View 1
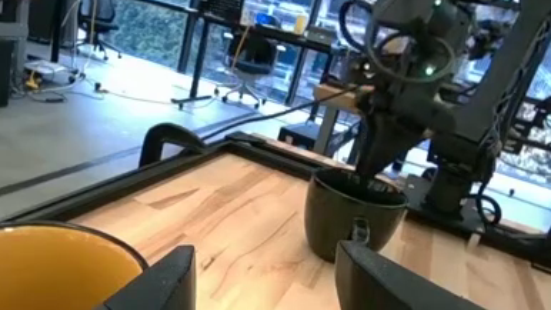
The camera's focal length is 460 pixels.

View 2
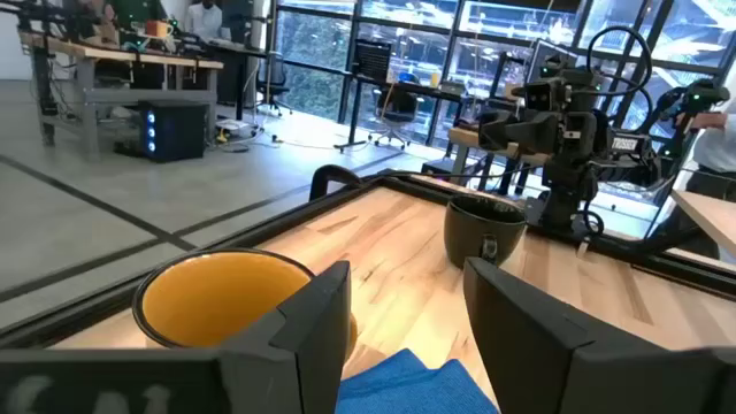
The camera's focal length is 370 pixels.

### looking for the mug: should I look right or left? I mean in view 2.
Left.

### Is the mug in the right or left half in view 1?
Left.

